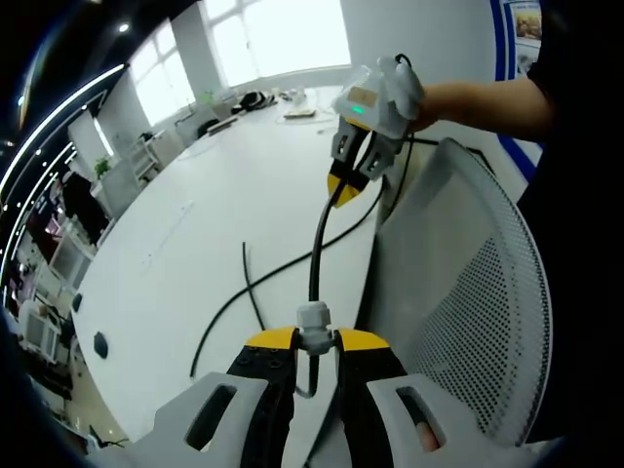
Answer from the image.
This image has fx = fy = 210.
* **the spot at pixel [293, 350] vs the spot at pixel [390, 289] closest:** the spot at pixel [293, 350]
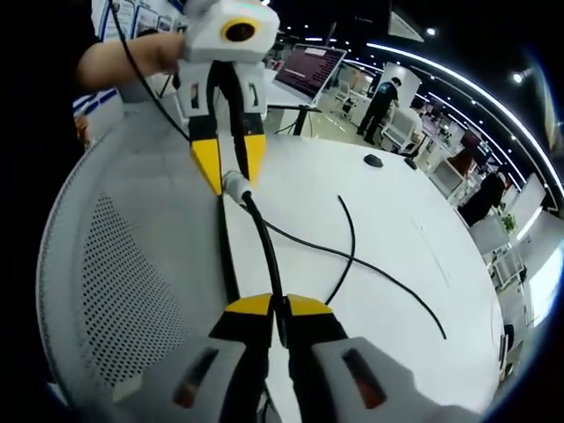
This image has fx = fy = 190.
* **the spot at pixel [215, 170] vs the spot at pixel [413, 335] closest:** the spot at pixel [215, 170]
